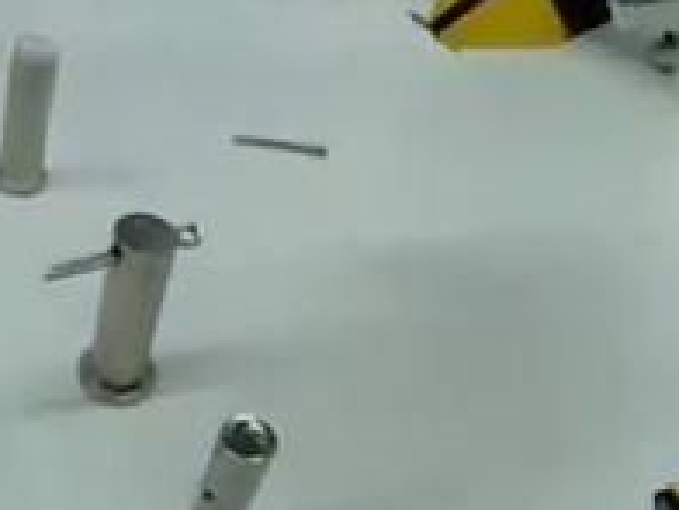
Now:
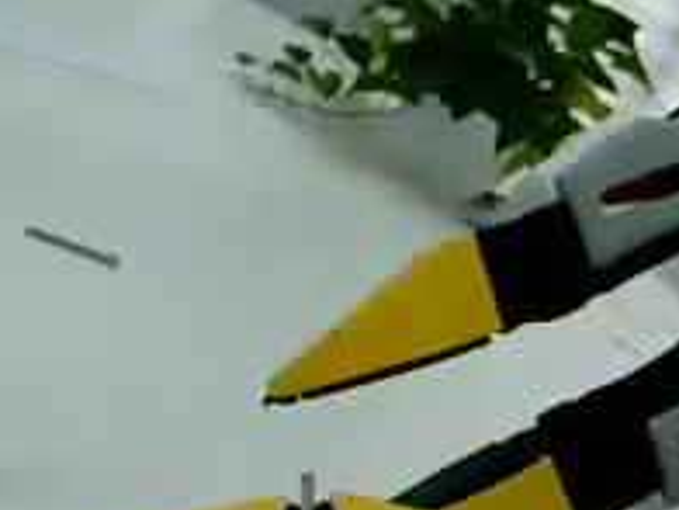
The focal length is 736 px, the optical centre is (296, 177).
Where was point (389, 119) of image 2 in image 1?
out of view
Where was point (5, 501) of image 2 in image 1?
[257, 372]
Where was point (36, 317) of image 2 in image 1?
[260, 209]
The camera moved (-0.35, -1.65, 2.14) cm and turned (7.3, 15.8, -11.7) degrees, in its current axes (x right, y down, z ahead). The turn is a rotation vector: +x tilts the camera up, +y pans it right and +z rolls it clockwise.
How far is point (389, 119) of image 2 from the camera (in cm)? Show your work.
In image 1: out of view, so can't triangulate
Depth ≈ 98.7 cm
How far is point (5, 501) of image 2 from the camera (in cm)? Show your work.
In image 1: (257, 372)
Lens distortion: too large to triangulate
Depth ≈ 21.3 cm
